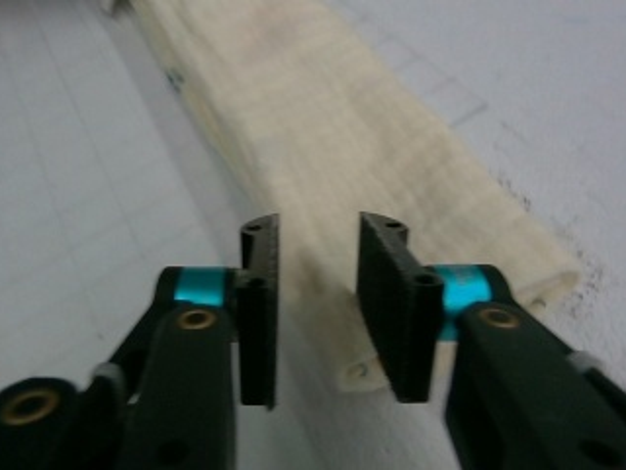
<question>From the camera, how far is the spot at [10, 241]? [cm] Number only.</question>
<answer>15.7</answer>
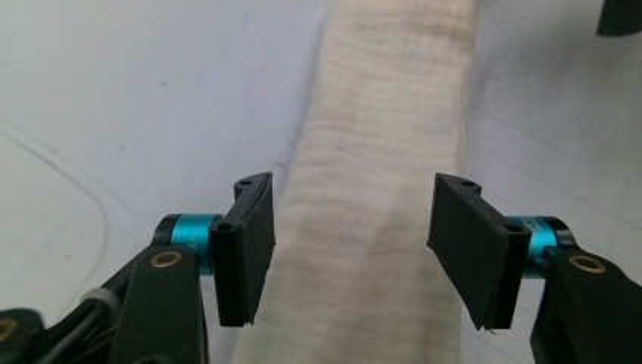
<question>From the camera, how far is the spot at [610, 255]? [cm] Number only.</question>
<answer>13.9</answer>
